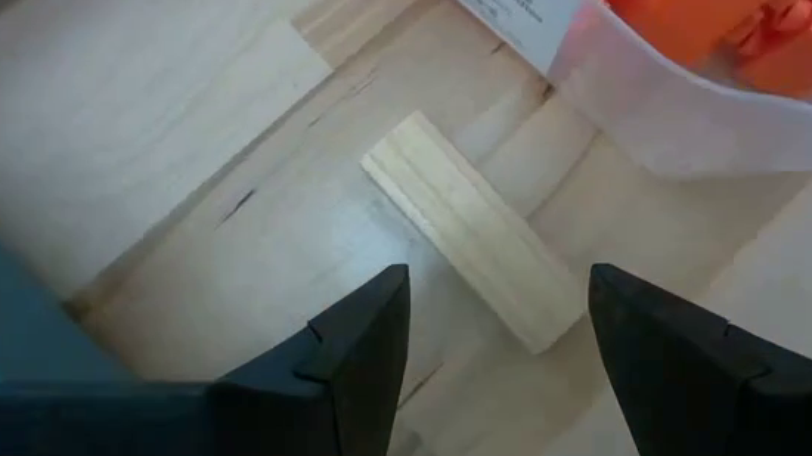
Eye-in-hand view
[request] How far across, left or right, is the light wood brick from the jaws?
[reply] left 4mm
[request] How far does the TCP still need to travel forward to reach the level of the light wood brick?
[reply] around 27mm
